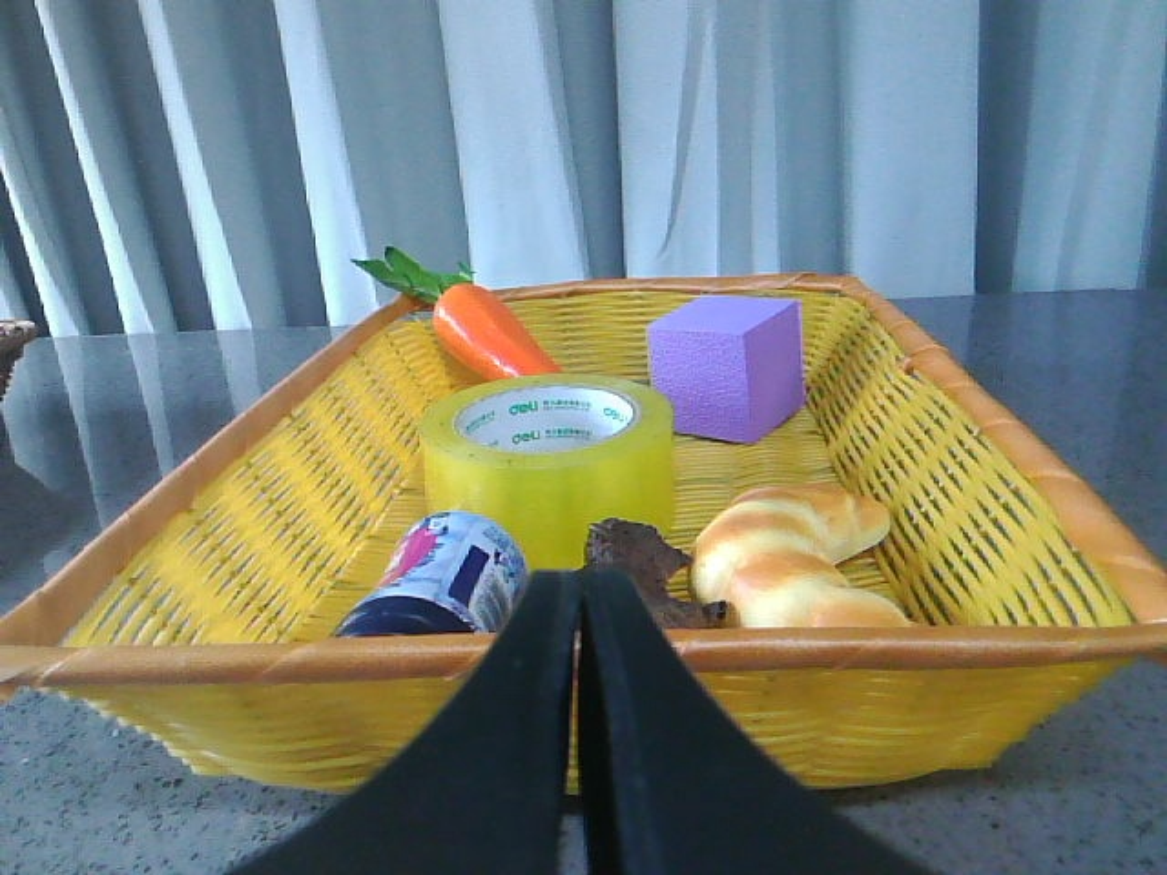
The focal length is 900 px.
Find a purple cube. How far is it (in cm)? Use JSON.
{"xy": [728, 369], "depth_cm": 45.2}
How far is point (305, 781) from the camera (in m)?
0.262
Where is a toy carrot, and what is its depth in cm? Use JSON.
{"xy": [491, 329], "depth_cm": 51.3}
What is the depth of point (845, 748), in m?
0.228
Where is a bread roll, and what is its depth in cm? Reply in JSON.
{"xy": [786, 558], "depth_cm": 28.0}
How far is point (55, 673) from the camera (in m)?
0.217
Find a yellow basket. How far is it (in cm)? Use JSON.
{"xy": [950, 646], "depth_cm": 18.9}
